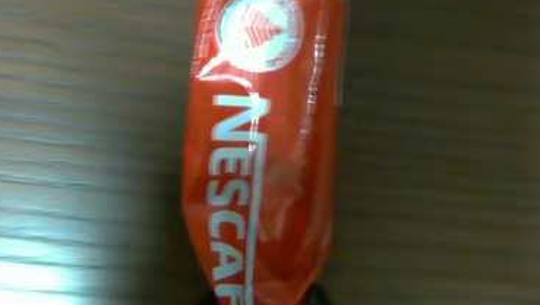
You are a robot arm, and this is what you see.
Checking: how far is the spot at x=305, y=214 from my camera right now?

3.4 in

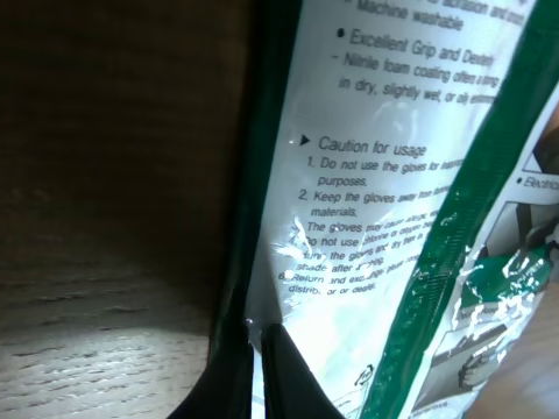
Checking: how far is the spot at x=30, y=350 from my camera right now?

2.9 in

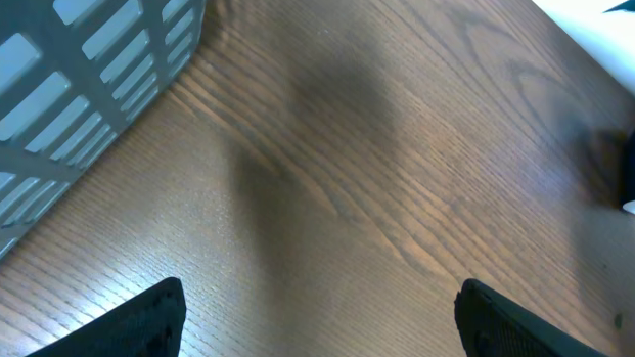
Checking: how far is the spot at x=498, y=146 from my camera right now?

13.6 in

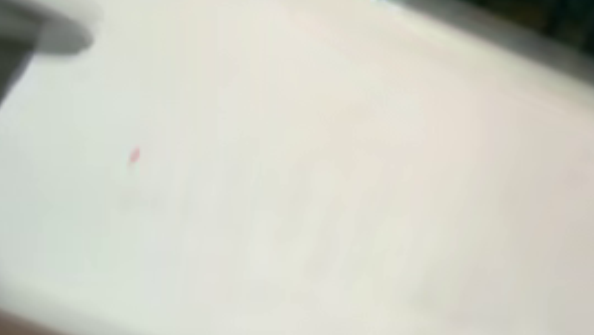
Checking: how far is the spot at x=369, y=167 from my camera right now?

24.6 in

